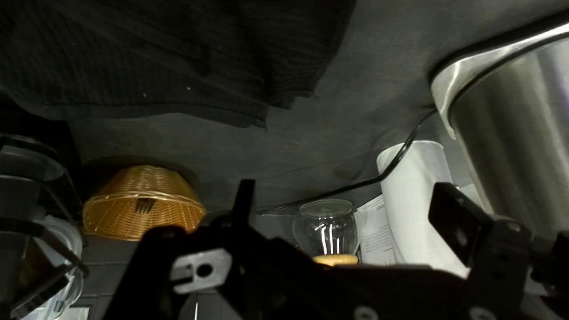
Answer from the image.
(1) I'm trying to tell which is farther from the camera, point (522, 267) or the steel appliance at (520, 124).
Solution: steel appliance at (520, 124)
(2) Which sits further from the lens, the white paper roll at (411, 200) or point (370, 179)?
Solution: point (370, 179)
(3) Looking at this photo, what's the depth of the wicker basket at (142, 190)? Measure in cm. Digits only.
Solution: 37.4
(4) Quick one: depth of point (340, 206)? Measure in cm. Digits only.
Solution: 58.3
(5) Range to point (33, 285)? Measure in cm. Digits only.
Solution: 28.9
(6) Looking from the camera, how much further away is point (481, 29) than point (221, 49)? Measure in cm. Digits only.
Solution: 3.1
